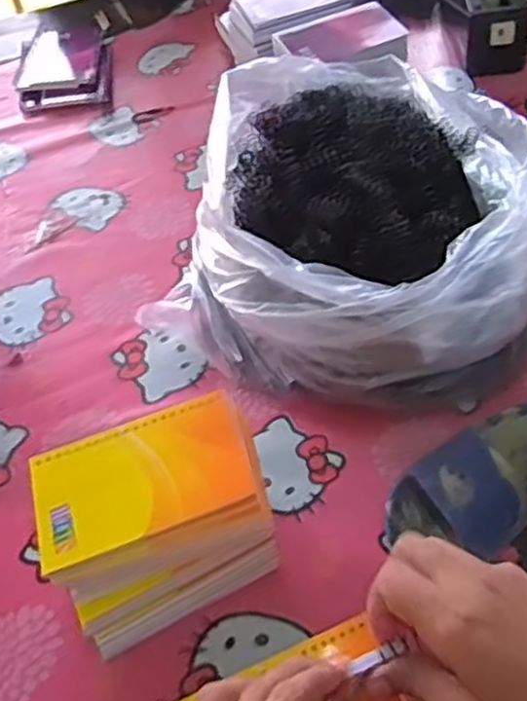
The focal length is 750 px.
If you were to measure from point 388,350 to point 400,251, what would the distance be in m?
0.075

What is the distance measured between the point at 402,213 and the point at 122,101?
0.532 metres

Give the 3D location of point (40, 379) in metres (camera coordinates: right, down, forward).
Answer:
(-0.197, 0.021, 0.716)

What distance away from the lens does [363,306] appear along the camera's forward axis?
20.81 inches

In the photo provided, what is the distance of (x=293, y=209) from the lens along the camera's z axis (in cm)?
60.6

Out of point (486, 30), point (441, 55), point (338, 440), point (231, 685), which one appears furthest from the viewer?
point (441, 55)

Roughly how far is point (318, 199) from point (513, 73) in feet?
1.548

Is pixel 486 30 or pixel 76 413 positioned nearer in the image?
pixel 76 413

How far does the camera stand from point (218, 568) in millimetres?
545

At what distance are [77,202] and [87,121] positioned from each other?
5.92 inches

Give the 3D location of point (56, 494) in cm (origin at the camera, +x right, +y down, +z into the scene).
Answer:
(-12.6, 8.6, 50.8)

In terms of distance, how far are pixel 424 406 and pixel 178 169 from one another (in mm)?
426

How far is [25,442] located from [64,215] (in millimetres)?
277

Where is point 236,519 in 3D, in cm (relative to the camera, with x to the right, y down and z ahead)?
(-1.4, 10.2, 49.0)

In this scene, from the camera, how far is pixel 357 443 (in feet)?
2.052

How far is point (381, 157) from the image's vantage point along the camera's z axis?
23.83 inches

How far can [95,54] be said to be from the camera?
1025mm

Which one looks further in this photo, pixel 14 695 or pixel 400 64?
pixel 400 64

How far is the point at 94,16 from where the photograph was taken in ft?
3.622

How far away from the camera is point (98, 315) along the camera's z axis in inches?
29.42

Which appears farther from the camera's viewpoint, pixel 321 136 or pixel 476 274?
pixel 321 136

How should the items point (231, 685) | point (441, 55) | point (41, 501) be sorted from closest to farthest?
point (231, 685) → point (41, 501) → point (441, 55)

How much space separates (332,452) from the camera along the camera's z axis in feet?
2.045
